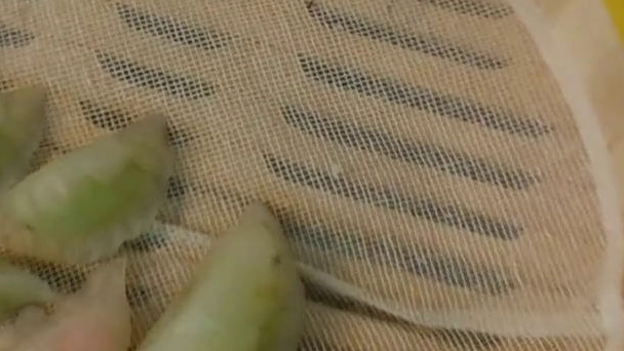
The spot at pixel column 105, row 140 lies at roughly 0.232 m from the camera.
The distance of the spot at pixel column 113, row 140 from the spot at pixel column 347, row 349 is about 0.077 m.
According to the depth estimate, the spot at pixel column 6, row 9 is 0.244 m from the camera.
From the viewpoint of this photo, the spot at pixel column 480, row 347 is 0.217 m away.
